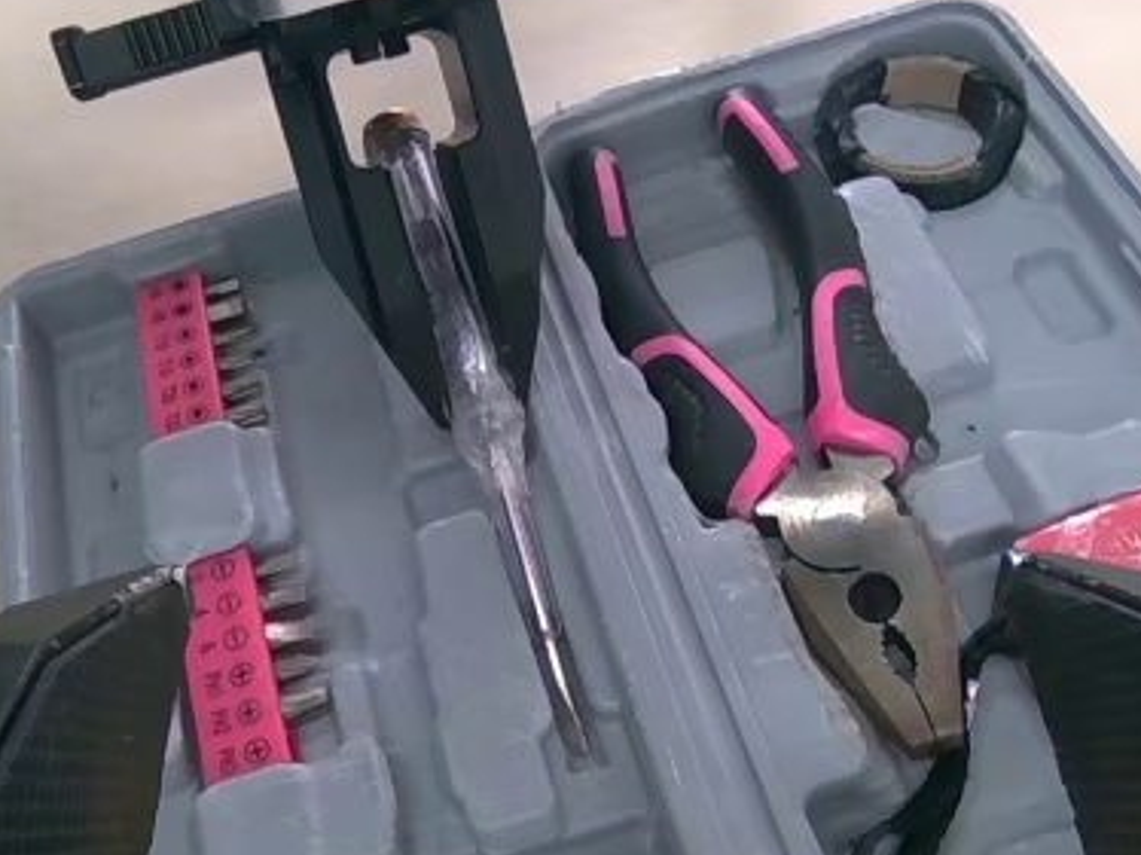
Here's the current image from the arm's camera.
The black tape roll: how wide in mm? No need to be exact. Leave out the unit.
Answer:
45
Of the screwdriver and the black tape roll, which is a longer way from the camera?
Answer:
black tape roll
Quick one: depth of the pliers at (864, 584) in mm? No need to be exact. Leave out the unit.
Answer:
216
